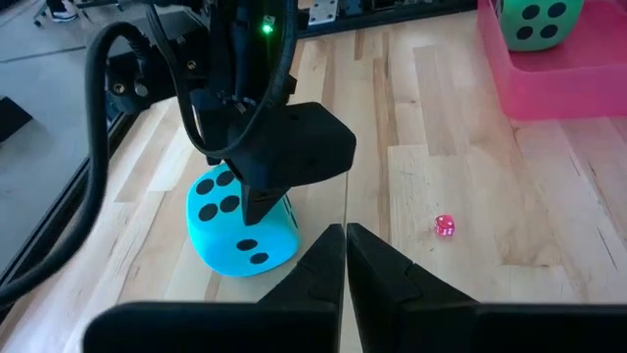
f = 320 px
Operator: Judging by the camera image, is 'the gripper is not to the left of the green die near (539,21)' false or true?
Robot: false
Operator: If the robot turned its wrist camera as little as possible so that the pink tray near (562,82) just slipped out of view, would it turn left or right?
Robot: left
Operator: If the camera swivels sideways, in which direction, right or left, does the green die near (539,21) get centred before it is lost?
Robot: right
